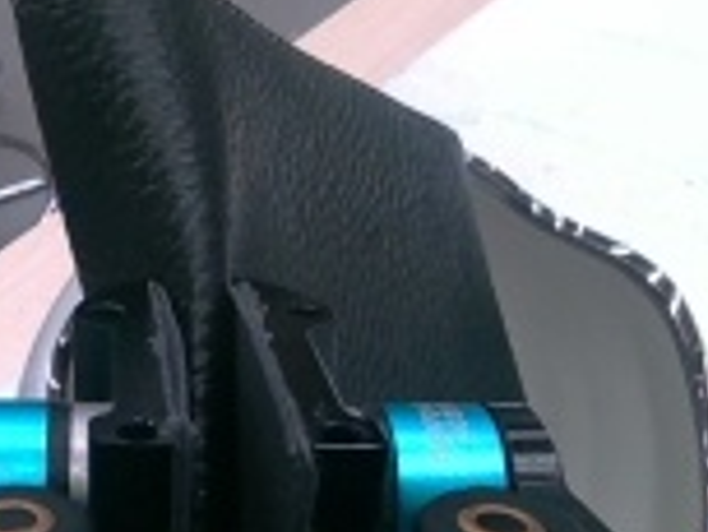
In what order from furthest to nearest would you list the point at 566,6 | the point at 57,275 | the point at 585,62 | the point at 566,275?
the point at 566,6 → the point at 585,62 → the point at 57,275 → the point at 566,275

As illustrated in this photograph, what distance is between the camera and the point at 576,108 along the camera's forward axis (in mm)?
419

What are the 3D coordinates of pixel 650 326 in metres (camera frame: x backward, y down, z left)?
(-0.213, 0.012, -0.055)

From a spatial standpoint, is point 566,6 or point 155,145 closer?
point 155,145

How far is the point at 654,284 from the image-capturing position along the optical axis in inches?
8.44

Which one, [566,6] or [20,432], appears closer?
[20,432]

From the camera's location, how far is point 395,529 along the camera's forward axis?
0.084 m

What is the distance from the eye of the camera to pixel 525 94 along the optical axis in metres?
0.428

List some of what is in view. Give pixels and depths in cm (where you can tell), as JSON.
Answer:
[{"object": "grained black pouch", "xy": [238, 154]}, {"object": "dish", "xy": [654, 340], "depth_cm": 21.2}]

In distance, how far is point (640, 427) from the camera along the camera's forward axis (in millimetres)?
208

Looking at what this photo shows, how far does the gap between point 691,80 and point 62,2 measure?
36.6 centimetres

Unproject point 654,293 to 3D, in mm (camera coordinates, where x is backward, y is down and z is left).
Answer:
(-214, 6, -56)

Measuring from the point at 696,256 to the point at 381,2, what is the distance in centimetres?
24.0

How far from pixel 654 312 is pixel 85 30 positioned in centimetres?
14.4

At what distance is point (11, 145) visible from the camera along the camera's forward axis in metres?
1.508

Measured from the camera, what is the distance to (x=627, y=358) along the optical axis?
21.4cm

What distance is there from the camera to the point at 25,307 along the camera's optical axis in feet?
1.179
